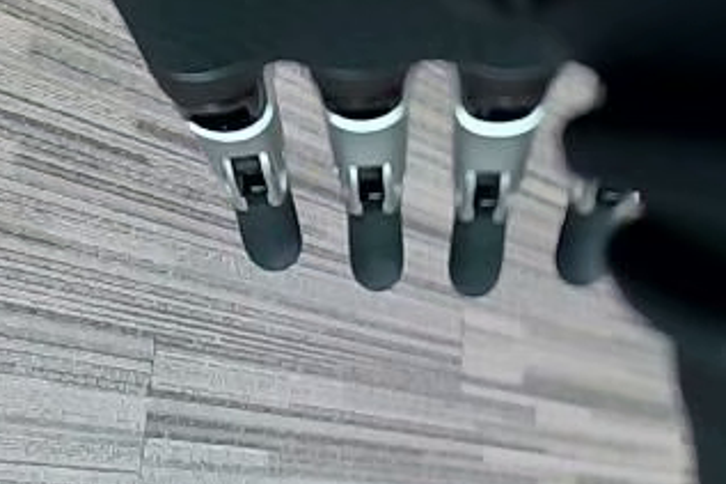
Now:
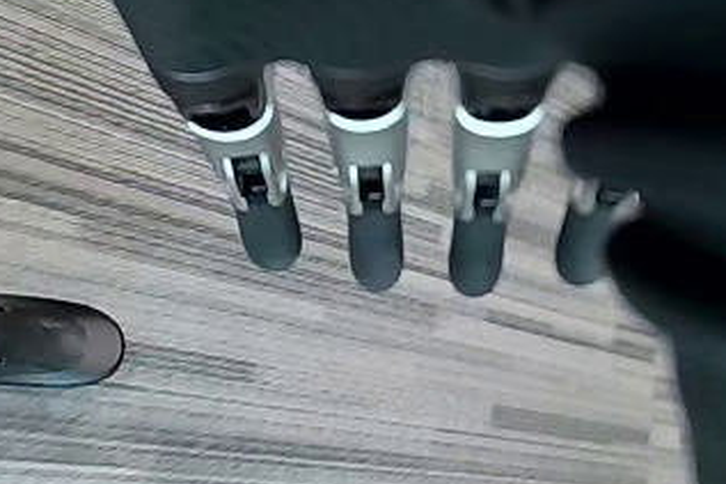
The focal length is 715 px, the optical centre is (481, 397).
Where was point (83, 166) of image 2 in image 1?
[270, 406]
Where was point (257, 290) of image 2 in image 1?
out of view
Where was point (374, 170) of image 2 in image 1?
on the gripper
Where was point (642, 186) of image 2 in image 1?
on the gripper
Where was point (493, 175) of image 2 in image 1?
on the gripper
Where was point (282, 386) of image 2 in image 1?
out of view
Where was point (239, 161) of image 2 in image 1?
on the gripper
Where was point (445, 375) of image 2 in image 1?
out of view
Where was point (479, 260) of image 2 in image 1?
on the gripper
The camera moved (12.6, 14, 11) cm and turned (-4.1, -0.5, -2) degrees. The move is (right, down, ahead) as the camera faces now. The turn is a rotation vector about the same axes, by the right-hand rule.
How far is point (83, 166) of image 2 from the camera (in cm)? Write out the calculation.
Same point in image 1: (270, 406)
Lens distortion: small
Corrected for the turn = (270, 406) rotated by (4.1, 0.5, 2) degrees = (277, 348)
Shift in x = 277 - 83 = 194 px
Pixels from centre = 277 - 481 = -204 px
Depth = (focal length · move right - pixels from centre · move ahead) / shift = (715 · 12.6 - (-204) · 11) / 194 = (9009 - (-2244)) / 194 = 11253 / 194 = 58.0 cm
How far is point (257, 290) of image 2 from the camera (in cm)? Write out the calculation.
Same point in image 1: out of view, so can't triangulate
Depth ≈ 67.7 cm
